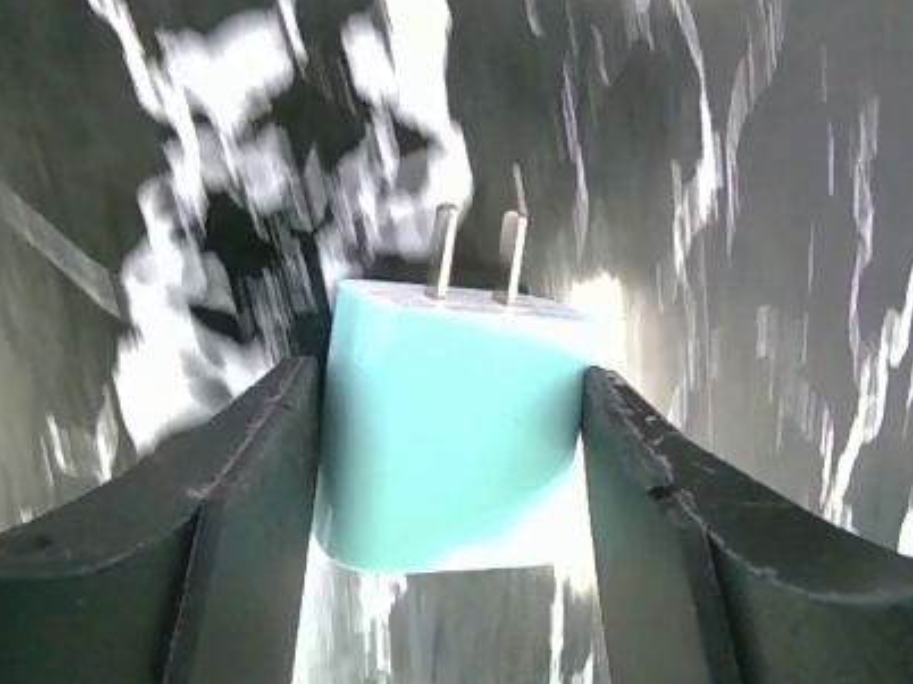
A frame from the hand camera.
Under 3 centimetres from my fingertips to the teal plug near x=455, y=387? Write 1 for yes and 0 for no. 1
